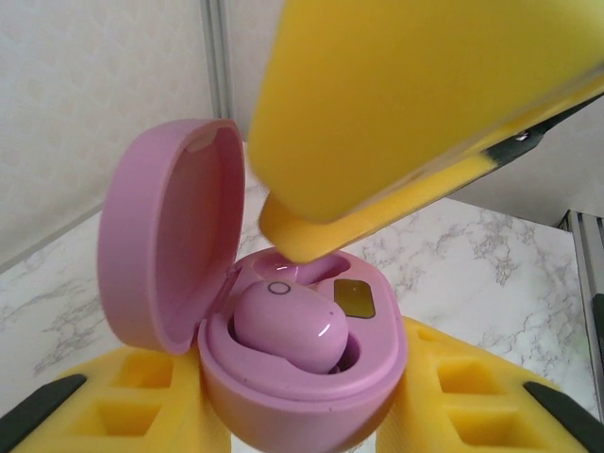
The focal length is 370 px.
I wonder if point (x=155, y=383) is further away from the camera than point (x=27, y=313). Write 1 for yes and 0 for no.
0
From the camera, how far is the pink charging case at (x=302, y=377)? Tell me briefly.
56 millimetres from the camera.
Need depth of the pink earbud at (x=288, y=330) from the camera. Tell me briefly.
60 millimetres.
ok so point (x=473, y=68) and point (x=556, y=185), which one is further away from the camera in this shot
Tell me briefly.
Point (x=556, y=185), by depth.
